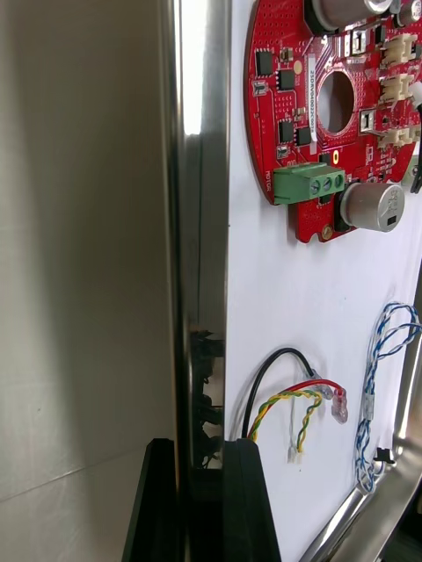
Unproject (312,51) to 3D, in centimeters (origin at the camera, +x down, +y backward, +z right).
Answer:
(-10.1, -15.2, 4.8)

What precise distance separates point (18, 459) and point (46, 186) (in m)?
0.09

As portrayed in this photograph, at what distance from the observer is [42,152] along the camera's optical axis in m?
0.10

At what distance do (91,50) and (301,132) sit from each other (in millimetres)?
98

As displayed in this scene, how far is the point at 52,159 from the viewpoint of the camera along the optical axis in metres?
0.10

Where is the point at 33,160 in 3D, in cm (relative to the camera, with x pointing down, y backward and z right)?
(-3.4, -9.7, -4.8)

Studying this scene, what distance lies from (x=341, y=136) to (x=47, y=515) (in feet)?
0.69

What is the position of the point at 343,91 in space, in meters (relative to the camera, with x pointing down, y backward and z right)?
(-0.092, -0.168, 0.068)

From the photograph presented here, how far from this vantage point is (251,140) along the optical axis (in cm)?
14.7

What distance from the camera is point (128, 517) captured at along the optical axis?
154 millimetres

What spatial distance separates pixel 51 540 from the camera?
0.13m

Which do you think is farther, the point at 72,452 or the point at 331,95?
the point at 331,95

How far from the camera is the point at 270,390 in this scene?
0.21 metres

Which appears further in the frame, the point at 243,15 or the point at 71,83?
the point at 243,15

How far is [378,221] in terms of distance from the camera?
164 millimetres

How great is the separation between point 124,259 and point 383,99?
6.09 inches

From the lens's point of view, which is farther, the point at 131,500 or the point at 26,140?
the point at 131,500

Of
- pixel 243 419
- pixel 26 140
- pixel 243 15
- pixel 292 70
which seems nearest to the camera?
pixel 26 140

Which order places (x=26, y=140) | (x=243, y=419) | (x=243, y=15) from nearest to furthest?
1. (x=26, y=140)
2. (x=243, y=15)
3. (x=243, y=419)

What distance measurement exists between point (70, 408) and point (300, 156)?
14.6 centimetres

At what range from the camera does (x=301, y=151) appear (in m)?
0.16

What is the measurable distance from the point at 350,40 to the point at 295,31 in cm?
3.2

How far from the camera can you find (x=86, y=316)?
118 mm
